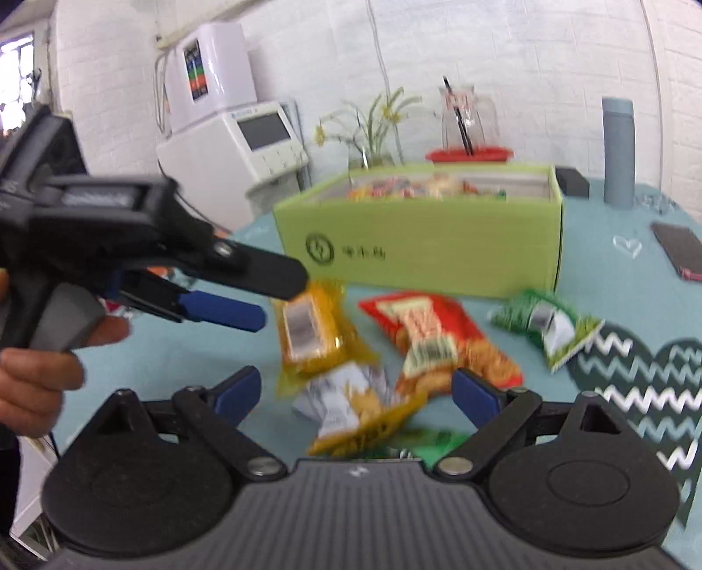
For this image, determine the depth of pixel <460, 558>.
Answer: 3.3 cm.
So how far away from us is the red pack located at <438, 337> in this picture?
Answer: 18.9 cm.
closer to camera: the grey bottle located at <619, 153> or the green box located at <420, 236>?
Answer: The green box.
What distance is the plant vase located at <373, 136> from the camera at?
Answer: 68.0 cm.
